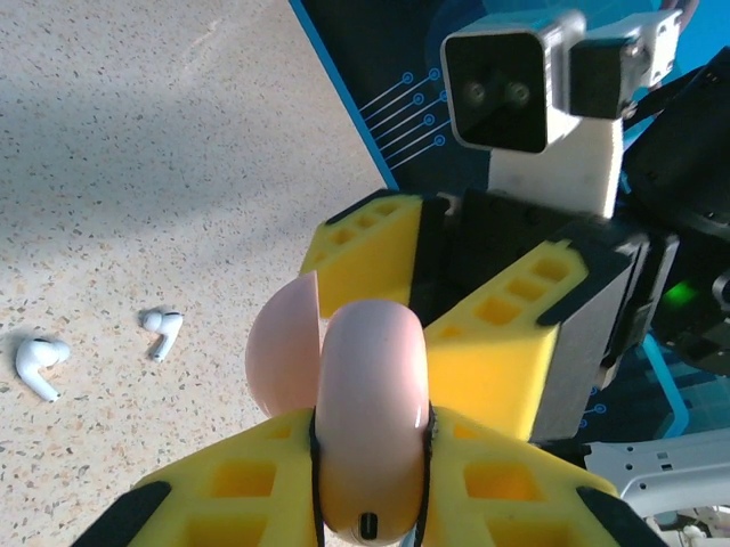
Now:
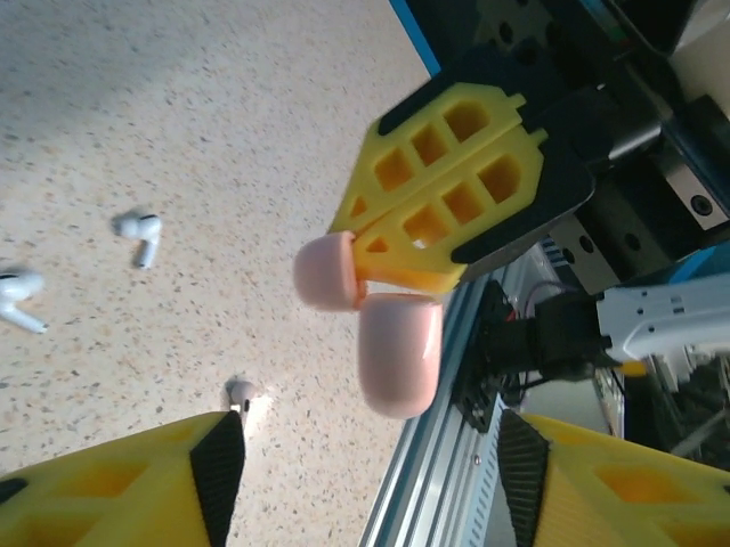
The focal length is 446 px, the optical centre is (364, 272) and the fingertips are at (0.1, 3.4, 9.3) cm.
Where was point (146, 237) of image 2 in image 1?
[166, 332]
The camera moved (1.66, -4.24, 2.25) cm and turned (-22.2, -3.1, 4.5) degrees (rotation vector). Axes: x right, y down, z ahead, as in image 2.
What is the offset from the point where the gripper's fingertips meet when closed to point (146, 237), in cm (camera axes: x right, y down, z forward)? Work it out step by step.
Match in image 1: (166, 332)
Lens distortion: small
Without the rotation = (166, 332) rotated by (22.2, 3.1, -4.5) degrees = (190, 172)
Shift in y = 172 - 237 = -65 px
Pixels from centre = 172 - 272 = -100 px
Depth = (focal length * move down - pixels from centre * move ahead) / shift = (446 * (-4.24) - (-100) * 2.25) / (-65) = (-1891.04 - (-225)) / (-65) = -1666.04 / (-65) = 25.6 cm
Right of the camera = (x - centre x) * depth / focal length = (146 - 364) * 25.6 / 446 = -12.5 cm
Down from the camera = (y - centre y) * depth / focal length = (237 - 272) * 25.6 / 446 = -2.0 cm
Offset = (right, down, depth) - fingertips = (-12.5, -2.0, 25.6) - (0.1, 3.4, 9.3) = (-12.6, -5.4, 16.3) cm
If I closed now, would that point be between the fingertips? no
